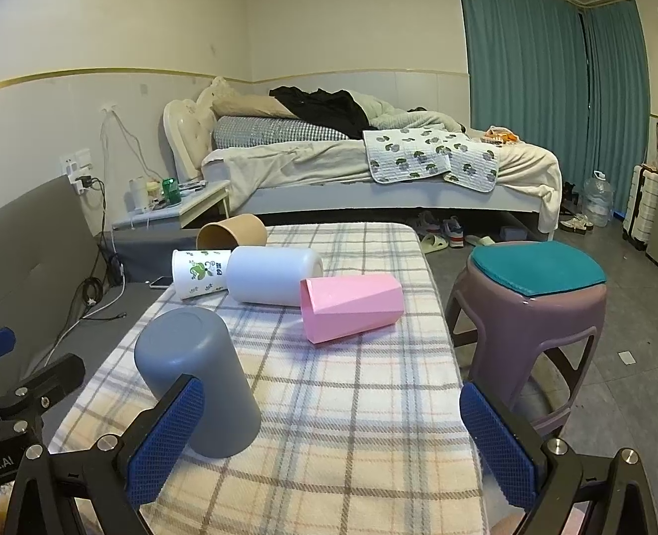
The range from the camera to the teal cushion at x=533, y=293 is 41.6 cm.
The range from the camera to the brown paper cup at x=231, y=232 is 41.4 cm.
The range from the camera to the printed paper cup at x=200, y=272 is 37.7 cm.
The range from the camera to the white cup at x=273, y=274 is 33.7 cm.
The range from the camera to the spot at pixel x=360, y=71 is 242.1 cm.
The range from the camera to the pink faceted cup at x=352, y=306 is 28.1 cm.
